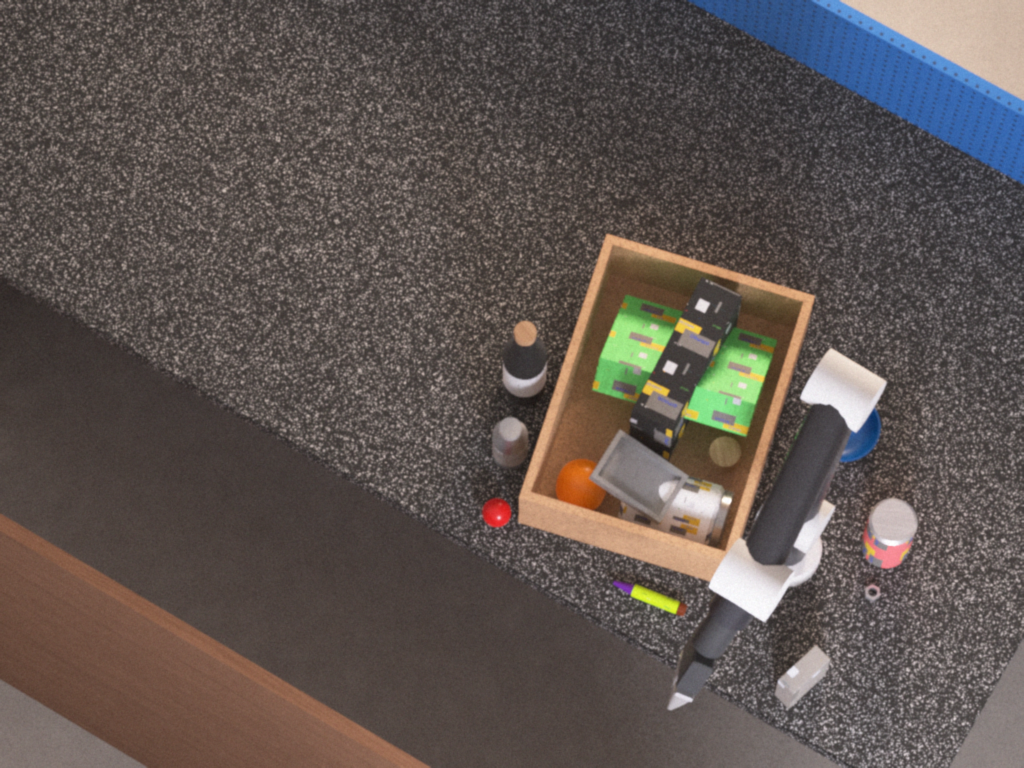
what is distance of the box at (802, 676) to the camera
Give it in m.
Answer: 5.23
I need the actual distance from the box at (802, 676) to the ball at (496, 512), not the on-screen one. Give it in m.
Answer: 0.48
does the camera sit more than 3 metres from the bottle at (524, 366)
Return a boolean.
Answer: True
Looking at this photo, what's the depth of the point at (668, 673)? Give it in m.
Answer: 6.26
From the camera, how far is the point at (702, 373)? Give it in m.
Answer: 5.31
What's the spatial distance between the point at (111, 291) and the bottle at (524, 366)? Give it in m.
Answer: 0.62
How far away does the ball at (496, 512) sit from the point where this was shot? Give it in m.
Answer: 5.35
